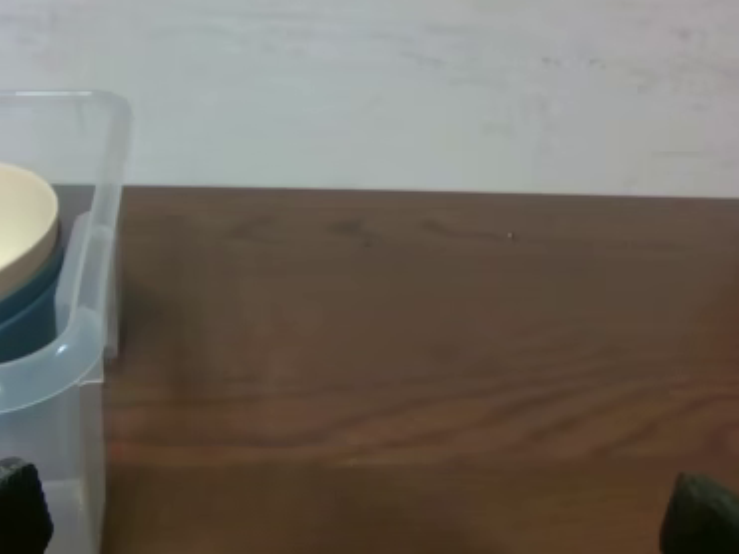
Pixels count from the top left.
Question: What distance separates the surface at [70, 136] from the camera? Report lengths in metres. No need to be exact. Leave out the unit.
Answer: 0.36

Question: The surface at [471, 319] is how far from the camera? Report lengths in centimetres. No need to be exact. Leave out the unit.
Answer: 45

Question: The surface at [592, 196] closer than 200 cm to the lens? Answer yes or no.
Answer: Yes

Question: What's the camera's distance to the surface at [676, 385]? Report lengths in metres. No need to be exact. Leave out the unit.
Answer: 0.41

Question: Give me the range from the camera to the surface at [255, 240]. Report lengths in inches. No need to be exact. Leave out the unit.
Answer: 21

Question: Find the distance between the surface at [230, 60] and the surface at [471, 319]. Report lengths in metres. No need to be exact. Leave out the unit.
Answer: 0.29

